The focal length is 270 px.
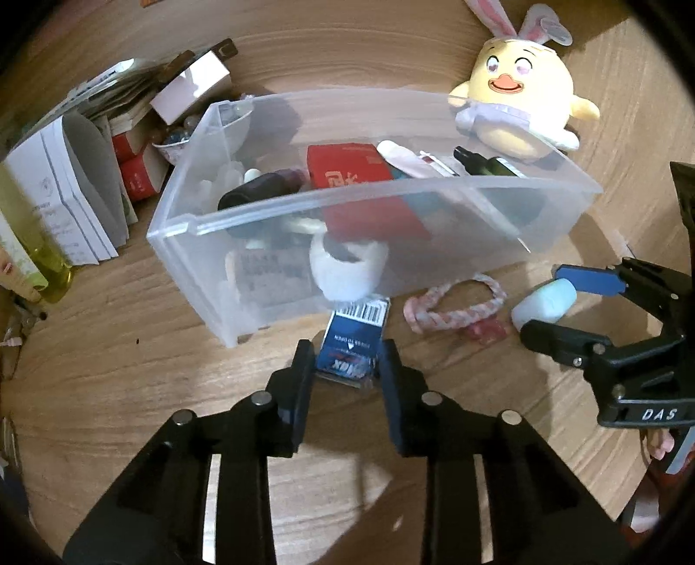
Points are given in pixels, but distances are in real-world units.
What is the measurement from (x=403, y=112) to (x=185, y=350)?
0.250 meters

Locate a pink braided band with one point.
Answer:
[456,304]

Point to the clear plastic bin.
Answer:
(269, 211)

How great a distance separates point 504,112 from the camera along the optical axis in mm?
210

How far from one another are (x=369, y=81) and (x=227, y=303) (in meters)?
0.322

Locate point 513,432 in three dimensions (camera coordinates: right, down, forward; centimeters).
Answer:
(4.7, 4.3, 5.6)

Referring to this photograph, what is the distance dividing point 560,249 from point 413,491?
0.226 meters

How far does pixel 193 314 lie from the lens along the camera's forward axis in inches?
5.45

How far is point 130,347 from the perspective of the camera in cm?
12.1

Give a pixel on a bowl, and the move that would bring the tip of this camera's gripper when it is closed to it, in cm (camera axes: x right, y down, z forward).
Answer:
[235,126], offset (-8.8, -15.6, 4.0)

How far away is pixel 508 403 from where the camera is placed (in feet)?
0.369

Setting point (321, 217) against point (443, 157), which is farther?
point (443, 157)

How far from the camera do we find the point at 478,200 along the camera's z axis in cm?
9.6

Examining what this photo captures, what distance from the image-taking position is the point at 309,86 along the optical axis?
0.255 meters

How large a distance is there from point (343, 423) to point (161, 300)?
13.3cm

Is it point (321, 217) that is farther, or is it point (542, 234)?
point (542, 234)

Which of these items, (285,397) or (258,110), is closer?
(285,397)

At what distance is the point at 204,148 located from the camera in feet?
0.369

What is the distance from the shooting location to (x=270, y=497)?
0.281ft

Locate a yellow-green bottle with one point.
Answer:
(26, 244)

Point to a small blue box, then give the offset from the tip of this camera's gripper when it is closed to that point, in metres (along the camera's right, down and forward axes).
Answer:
[354, 337], offset (0.004, -0.007, -0.002)

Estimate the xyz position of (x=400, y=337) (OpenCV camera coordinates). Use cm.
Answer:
(2.8, 2.9, 13.6)
